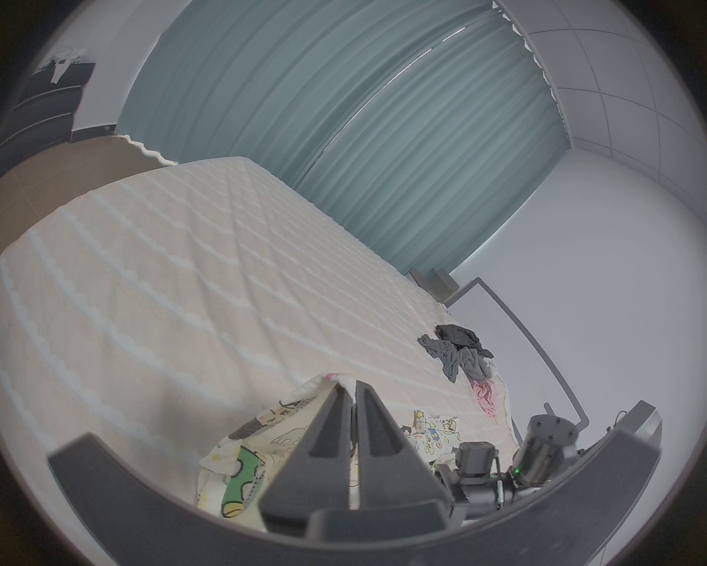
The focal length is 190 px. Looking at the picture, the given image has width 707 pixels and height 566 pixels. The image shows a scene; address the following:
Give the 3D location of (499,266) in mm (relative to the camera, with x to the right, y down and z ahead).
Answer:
(1361, -153, 1498)

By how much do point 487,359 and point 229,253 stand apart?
1.17m

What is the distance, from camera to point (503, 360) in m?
1.10

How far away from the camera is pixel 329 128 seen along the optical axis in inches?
40.31

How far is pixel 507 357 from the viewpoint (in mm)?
1092

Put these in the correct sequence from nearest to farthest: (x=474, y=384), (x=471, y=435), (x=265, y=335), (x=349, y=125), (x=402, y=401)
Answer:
1. (x=265, y=335)
2. (x=402, y=401)
3. (x=471, y=435)
4. (x=474, y=384)
5. (x=349, y=125)

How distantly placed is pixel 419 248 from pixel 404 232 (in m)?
0.25

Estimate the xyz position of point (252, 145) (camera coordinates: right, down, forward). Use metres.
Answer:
(-0.674, -0.915, 1.008)

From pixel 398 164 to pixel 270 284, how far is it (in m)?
1.31

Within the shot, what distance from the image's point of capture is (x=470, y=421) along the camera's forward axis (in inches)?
21.05

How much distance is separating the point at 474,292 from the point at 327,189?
1.54m

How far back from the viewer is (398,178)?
1291mm

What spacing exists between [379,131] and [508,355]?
1819mm

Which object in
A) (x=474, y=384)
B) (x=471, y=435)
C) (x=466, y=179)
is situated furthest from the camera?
(x=466, y=179)

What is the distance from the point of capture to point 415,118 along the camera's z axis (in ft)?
3.37

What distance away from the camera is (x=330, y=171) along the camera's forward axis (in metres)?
1.21

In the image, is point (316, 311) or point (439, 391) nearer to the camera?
point (316, 311)

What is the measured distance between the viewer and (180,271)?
0.762ft

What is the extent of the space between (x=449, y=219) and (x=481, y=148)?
2.227ft

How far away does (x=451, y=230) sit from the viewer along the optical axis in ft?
5.36

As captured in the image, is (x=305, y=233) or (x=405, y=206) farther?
(x=405, y=206)

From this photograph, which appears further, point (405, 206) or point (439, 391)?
point (405, 206)

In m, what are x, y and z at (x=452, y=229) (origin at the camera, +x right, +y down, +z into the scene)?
(0.920, -0.504, 1.621)
